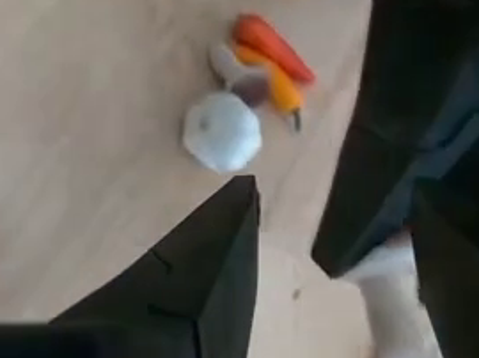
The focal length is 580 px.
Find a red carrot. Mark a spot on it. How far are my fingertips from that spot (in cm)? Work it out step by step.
Where the fingertips would meet: pixel (335, 197), depth ≈ 10.9 cm
Red carrot: pixel (252, 32), depth ≈ 29.4 cm
Forward = object depth − fingertip depth = 29.4 − 10.9 = 18.5 cm
Right of the fingertips ≈ -2.4 cm
Down from the fingertips ≈ -5.3 cm
Straight-line distance = √(forward² + right² + down²) = √(18.5² + (-2.4)² + (-5.3)²) = 19.4 cm
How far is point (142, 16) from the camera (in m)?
0.281
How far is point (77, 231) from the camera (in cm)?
24.5
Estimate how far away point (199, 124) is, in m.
0.265
